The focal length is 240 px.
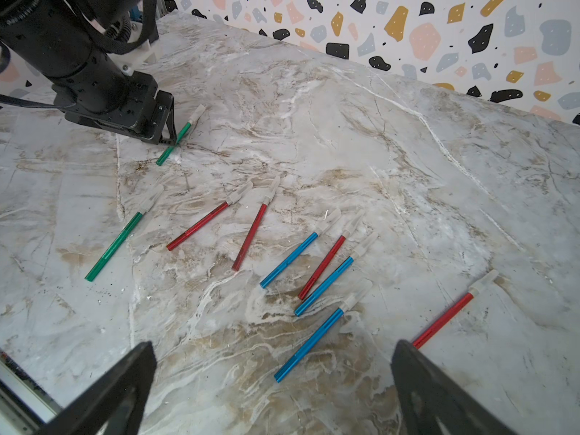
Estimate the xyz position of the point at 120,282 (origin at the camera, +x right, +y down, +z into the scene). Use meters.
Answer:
(-0.200, 0.072, 0.275)

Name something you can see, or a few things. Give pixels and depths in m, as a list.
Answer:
- blue knives [307,345]: 0.252 m

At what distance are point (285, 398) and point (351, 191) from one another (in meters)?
0.26

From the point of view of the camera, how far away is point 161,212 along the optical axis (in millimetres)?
327

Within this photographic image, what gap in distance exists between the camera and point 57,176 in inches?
13.69

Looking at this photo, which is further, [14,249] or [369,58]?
[369,58]

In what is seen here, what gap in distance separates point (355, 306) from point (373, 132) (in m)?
0.29

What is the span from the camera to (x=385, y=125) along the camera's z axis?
0.45 metres

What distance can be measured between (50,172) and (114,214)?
14.1 centimetres

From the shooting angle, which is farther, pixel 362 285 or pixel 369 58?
pixel 369 58

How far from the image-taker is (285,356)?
251mm

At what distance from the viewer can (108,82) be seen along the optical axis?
9.48 inches

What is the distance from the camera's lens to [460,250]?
0.33 m

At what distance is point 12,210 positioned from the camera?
12.38 inches

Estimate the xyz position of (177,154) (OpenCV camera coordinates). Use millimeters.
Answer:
(-183, -95, 385)

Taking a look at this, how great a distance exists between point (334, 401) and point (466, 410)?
0.21 metres

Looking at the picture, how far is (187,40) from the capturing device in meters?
0.57

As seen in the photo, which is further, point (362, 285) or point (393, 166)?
point (393, 166)
